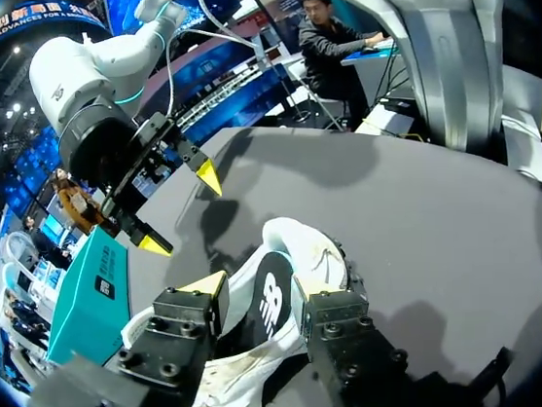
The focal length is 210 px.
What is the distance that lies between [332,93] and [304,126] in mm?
868

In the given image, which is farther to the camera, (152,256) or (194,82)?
(194,82)

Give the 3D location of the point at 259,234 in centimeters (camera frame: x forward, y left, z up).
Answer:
(31.8, 1.8, -4.8)

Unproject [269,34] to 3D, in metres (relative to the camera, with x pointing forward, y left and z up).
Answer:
(3.695, 0.039, 4.017)

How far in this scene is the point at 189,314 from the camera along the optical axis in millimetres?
68

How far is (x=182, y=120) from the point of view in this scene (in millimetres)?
1990

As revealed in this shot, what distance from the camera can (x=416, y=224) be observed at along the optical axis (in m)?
0.19

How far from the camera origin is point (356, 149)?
1.087 feet

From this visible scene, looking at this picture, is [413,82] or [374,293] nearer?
[374,293]

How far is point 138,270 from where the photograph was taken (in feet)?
1.45

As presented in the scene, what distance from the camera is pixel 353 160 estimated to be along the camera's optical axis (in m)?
0.32

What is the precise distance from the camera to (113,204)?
182 mm

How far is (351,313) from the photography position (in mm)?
71

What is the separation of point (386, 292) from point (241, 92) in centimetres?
247.8

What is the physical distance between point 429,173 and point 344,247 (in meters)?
0.16

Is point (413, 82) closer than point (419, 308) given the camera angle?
No

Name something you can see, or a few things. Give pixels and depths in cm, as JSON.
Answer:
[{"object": "shoe", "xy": [301, 243], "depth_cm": 13.6}]

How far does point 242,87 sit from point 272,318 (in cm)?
250.0
